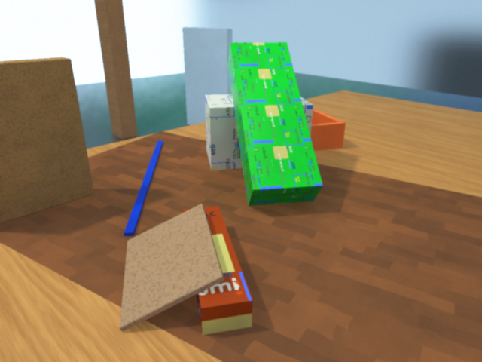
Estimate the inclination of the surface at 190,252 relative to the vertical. 66°
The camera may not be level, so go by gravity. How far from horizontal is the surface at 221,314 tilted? 90°
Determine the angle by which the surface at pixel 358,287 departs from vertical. 90°
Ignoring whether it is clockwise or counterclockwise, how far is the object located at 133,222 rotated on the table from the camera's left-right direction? 85°
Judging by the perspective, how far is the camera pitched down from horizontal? 24°
